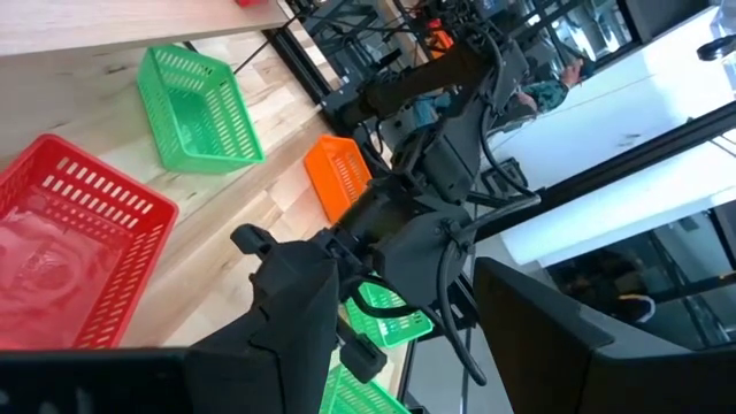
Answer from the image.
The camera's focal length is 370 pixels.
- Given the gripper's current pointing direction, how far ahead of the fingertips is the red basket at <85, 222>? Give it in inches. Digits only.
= 8.1
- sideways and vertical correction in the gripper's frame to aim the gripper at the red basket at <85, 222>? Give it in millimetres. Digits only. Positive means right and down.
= (-265, 66)
